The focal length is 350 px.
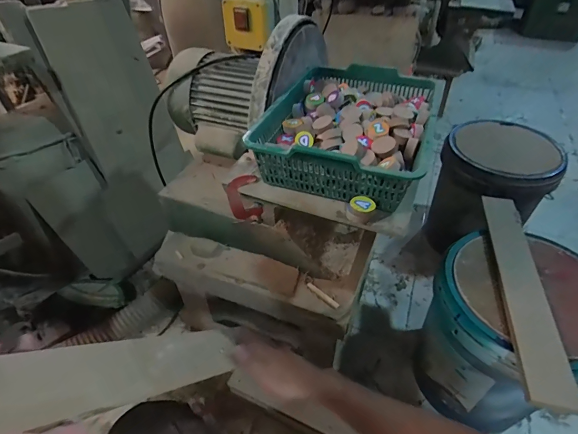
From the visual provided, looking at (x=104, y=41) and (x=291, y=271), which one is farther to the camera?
(x=104, y=41)

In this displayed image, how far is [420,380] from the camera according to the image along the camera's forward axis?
855 mm

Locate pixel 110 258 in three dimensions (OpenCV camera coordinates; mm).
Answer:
(-561, 132, 1098)

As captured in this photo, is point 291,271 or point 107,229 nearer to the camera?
point 291,271

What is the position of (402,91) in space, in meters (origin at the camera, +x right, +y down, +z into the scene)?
(0.193, -0.213, 0.595)

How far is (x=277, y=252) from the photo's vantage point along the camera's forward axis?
28.74 inches

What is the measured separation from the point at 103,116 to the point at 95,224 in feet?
1.081

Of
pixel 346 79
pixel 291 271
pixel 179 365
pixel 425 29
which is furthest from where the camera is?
pixel 425 29

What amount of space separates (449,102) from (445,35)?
0.361 meters

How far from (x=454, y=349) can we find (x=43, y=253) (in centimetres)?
111.4

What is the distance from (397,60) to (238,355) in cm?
120.0

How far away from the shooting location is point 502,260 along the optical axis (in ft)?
2.264

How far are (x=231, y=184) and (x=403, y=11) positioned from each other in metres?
0.995

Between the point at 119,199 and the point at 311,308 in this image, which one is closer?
the point at 311,308

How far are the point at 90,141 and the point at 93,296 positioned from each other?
1.490 ft

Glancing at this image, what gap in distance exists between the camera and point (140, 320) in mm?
1007

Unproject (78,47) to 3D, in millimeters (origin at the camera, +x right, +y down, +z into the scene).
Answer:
(-582, -470, 966)

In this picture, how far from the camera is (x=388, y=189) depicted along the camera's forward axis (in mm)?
425

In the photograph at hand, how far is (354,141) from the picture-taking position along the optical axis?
18.05 inches

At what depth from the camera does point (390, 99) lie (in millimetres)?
552

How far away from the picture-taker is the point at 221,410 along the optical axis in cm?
85.4

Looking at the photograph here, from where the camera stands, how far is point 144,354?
1.223 feet

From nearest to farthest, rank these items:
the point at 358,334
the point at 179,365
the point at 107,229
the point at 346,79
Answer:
1. the point at 179,365
2. the point at 346,79
3. the point at 358,334
4. the point at 107,229
